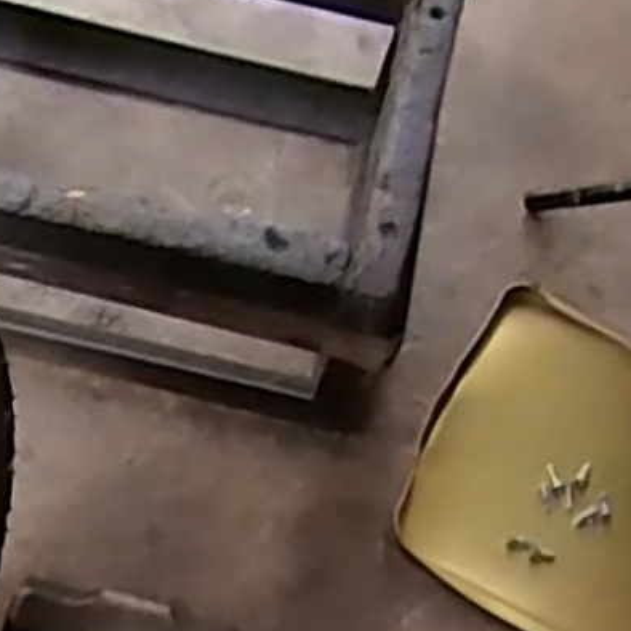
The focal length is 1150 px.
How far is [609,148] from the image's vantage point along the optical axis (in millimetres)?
858

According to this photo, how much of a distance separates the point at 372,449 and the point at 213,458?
99 millimetres

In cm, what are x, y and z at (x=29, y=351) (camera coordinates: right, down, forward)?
(-17.8, 2.2, 70.6)

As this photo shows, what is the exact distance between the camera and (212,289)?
1.938 ft

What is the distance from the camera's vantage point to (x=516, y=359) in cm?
75.8

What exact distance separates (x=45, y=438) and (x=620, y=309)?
0.400 metres

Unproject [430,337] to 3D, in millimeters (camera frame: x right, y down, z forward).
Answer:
(75, 15, 769)

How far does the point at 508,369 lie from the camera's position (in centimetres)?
75.4

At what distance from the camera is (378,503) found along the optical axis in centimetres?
69.3

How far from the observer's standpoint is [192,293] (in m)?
0.596

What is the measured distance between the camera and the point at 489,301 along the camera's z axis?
78.9 centimetres

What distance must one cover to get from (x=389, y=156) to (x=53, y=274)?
0.190 m

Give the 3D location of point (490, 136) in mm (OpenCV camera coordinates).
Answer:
(127, -129, 874)

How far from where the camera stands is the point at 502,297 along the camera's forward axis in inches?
30.51

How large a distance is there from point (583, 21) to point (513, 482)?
412mm

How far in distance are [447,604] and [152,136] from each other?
38.1 centimetres

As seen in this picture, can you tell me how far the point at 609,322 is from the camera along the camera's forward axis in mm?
811
